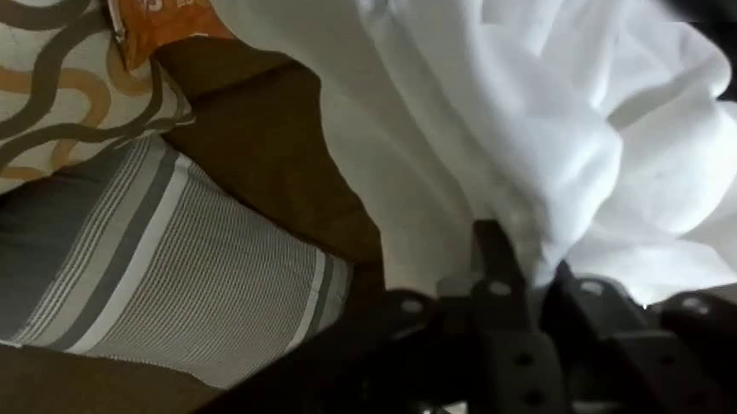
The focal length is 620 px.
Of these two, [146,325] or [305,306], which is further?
[305,306]

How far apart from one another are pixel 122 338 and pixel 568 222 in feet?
2.709

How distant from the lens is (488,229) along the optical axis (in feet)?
0.512

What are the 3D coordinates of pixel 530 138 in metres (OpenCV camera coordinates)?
(0.038, -0.016, 0.146)

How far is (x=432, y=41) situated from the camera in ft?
0.494

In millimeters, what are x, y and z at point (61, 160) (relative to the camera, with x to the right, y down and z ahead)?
(-325, -50, 677)

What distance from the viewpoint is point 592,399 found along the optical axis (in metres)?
0.107

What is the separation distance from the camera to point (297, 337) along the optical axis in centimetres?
105.0

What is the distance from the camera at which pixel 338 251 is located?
3.616 ft

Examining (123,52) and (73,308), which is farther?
(73,308)

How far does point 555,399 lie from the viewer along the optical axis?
0.088m

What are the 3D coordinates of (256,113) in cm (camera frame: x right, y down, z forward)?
(-14.2, -12.0, 80.3)

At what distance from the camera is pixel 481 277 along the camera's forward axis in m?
0.134

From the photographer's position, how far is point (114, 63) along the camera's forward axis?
62.8cm

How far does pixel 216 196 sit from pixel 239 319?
19.3 cm

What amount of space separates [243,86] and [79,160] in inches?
7.96

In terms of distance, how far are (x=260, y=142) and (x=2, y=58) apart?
1.132 ft

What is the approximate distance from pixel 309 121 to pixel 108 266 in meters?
0.309

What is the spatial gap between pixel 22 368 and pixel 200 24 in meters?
0.597

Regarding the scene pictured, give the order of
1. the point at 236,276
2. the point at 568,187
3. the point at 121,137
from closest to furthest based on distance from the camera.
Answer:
the point at 568,187 < the point at 121,137 < the point at 236,276

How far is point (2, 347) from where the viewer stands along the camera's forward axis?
89.4cm

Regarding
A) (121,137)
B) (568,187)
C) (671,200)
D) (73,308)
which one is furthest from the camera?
(73,308)
